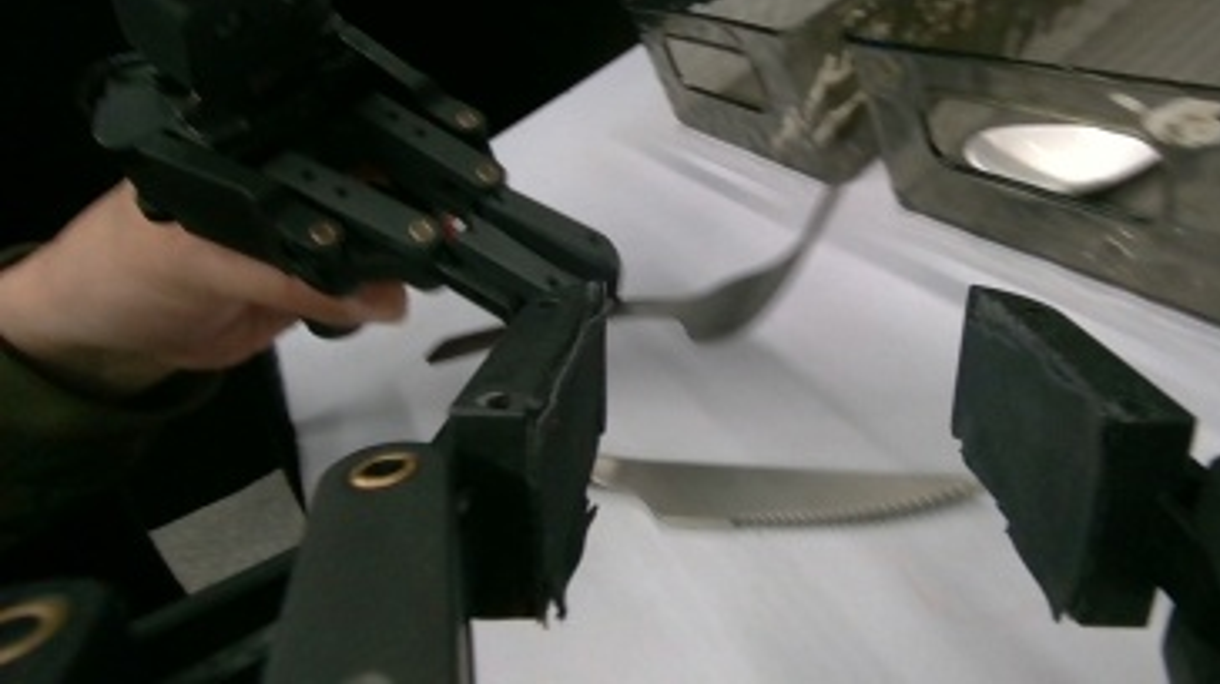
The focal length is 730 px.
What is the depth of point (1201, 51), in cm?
29.5
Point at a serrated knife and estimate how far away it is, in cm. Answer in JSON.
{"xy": [698, 494], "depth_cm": 22.6}
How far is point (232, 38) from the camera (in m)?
0.173
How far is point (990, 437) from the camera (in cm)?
9.2
